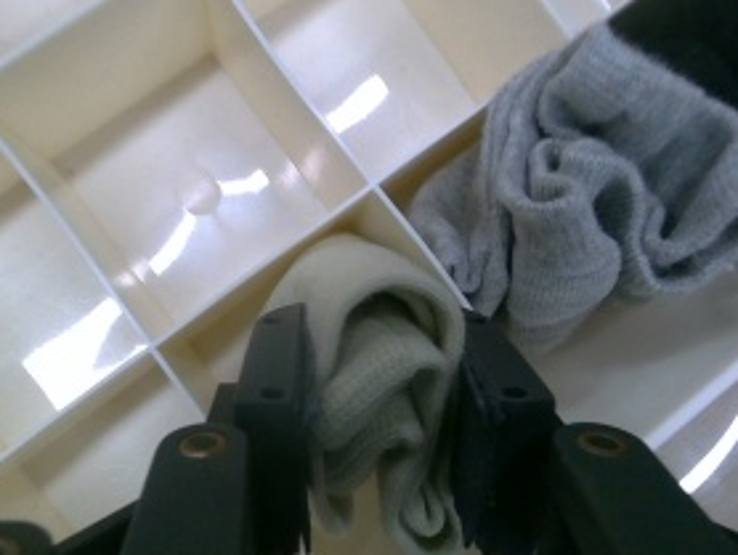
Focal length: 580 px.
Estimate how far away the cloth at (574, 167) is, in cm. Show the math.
Actual size ≈ 5.2 cm
Edge pixels: (510, 82), (669, 292)
Size in pixels = √((669 - 510)² + (292 - 82)²) = 263 px
Depth = focal length · actual size / size in pixels = 580 · 5.2 / 263 = 11.5 cm
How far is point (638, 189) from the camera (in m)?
0.11
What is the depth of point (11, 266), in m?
0.16
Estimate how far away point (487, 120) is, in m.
0.12
